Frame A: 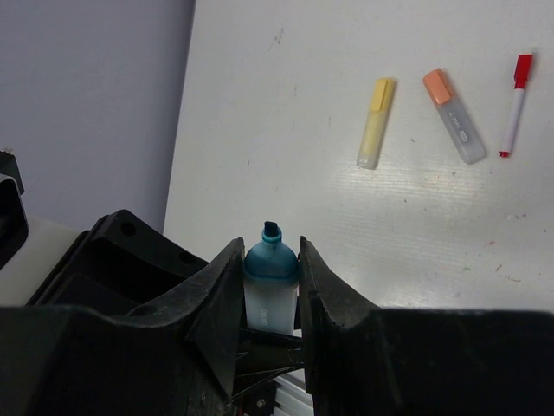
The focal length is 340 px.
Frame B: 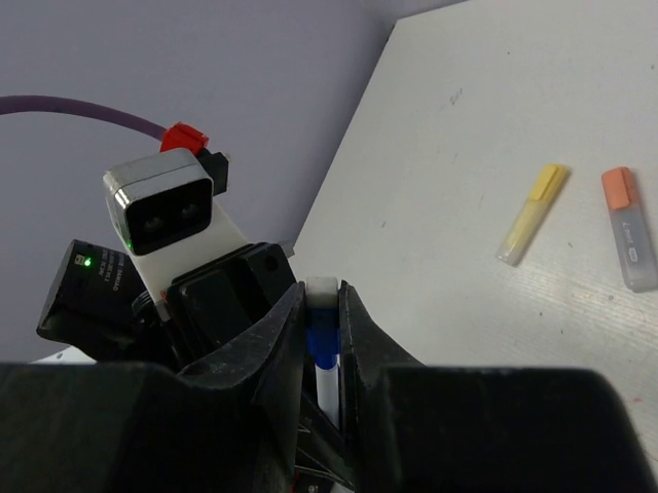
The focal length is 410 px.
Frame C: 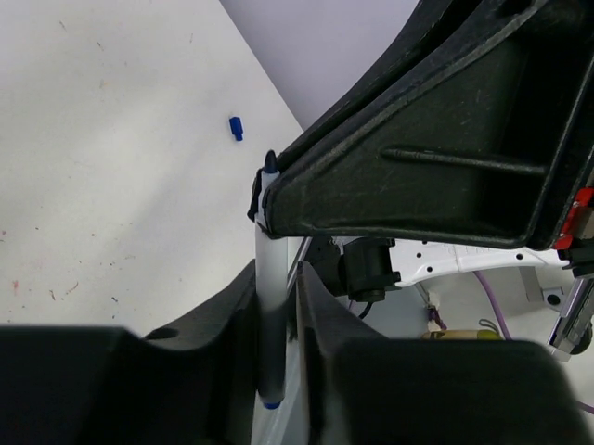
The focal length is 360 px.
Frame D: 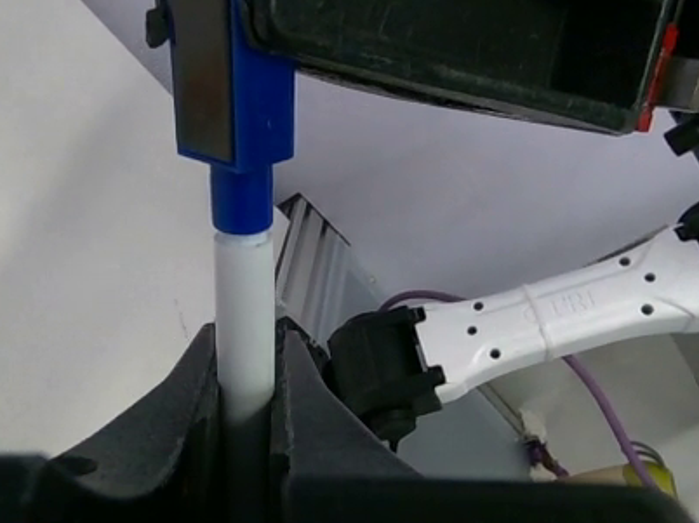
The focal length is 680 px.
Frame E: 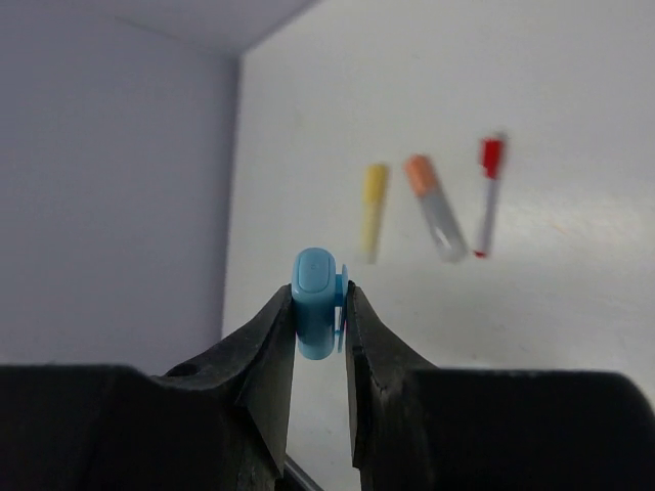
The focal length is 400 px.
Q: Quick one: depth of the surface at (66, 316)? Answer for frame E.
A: 723 millimeters.
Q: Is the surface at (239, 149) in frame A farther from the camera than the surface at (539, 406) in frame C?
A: Yes.
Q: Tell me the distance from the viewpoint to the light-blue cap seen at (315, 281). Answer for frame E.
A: 131 millimeters.
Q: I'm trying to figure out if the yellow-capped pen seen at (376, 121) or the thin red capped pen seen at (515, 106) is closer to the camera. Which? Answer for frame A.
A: The thin red capped pen.
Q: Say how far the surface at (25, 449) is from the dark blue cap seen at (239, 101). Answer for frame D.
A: 360 millimeters.
